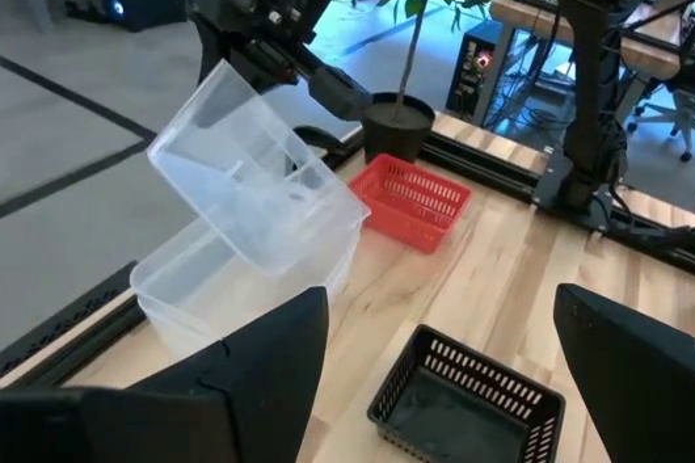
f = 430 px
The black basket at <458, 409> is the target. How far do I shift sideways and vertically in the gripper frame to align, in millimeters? 45 mm right / 259 mm down
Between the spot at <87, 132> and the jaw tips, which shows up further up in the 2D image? the spot at <87, 132>
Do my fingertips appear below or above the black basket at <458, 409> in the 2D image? above
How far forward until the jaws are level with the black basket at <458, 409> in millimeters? 243 mm
